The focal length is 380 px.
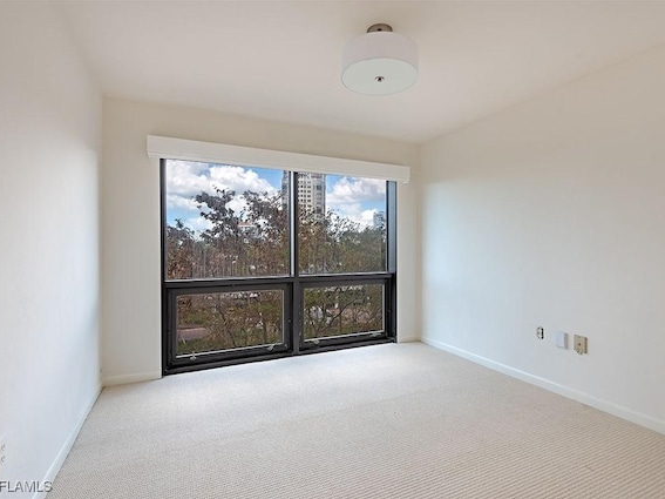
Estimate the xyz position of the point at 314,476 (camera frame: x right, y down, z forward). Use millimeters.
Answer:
(-83, 1092, 1842)

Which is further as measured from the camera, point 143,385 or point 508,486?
point 143,385

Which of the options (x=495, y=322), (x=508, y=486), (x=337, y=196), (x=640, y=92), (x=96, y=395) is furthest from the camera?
(x=337, y=196)

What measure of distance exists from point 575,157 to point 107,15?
3.05m

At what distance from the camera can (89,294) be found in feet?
8.71

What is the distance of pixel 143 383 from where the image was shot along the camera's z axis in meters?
3.15

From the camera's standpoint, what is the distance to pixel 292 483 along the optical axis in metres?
1.79

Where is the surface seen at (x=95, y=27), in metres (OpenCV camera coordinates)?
(-1.30, -1.22, 2.14)

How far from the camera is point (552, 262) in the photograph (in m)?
2.85

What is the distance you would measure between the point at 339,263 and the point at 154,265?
1.78 meters

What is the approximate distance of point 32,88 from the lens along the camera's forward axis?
1635 mm

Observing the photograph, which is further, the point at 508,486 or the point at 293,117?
the point at 293,117

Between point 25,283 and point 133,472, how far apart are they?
40.9 inches

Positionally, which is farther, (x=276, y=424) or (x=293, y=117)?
(x=293, y=117)

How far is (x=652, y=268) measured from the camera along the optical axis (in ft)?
7.39

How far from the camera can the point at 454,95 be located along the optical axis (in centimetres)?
302

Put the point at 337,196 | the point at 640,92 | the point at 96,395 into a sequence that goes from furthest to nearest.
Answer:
1. the point at 337,196
2. the point at 96,395
3. the point at 640,92

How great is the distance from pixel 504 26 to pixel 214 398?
3.03 metres

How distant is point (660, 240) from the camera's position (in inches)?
87.0

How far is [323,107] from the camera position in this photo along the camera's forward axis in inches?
130

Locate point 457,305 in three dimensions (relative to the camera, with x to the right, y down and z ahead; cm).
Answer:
(127, 57, 380)

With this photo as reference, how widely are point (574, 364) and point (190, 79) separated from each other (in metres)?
3.44

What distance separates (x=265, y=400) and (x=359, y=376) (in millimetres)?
856
